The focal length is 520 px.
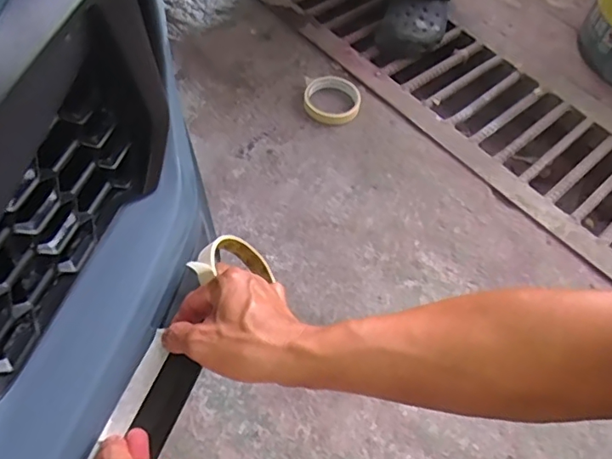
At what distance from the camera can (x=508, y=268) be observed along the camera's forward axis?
0.725m

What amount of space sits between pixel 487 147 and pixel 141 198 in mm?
735

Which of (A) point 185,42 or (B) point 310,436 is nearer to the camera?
(B) point 310,436

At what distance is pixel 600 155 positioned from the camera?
881mm

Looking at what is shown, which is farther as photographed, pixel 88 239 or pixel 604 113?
pixel 604 113

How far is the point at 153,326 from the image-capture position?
1.420 feet

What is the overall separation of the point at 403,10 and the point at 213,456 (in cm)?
77.2

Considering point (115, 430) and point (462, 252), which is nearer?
point (115, 430)

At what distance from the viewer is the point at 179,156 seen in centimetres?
45.3

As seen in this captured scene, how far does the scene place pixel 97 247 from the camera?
41.3cm

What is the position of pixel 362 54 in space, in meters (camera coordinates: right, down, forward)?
(0.100, -0.308, 0.917)

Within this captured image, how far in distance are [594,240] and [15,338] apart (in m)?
0.732

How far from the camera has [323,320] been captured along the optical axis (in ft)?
2.178

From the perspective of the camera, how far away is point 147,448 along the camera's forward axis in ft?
1.279

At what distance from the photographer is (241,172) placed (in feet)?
2.518

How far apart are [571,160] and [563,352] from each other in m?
0.782

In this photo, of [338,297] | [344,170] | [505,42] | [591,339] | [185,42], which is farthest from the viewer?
[505,42]

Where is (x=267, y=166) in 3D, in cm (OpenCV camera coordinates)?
(-5.8, -9.5, 77.8)

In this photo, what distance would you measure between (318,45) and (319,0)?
25.8 centimetres

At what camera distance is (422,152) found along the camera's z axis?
0.818 m

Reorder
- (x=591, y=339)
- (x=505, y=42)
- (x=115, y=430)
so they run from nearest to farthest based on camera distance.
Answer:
1. (x=591, y=339)
2. (x=115, y=430)
3. (x=505, y=42)

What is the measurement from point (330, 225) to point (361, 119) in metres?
0.208

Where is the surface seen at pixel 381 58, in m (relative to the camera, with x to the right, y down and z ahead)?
(0.134, -0.306, 0.929)
